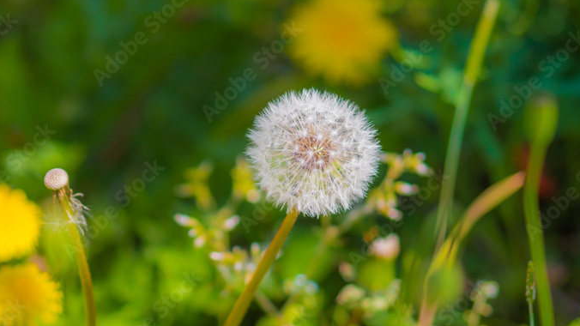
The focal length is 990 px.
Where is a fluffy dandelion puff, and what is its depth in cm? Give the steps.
Position in the image: (314, 153)
Edge pixels: (252, 127), (372, 177)
Size in the image = sqrt((372 - 252)**2 + (177 - 127)**2) = 130 px
Physical size ~ 4.2 cm
Depth = focal length * physical size / size in the image = 990 * 4.2 / 130 = 32.0 cm
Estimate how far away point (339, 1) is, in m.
0.563
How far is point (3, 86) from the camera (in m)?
0.549
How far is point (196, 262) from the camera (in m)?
0.468
